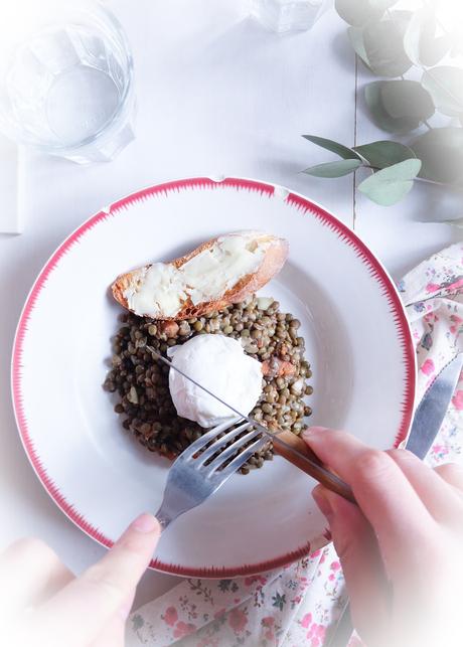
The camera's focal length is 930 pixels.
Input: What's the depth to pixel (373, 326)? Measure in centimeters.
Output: 55.6 cm.
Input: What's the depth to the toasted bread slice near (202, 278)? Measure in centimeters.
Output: 54.5 cm.
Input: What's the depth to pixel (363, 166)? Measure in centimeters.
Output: 57.8 cm.
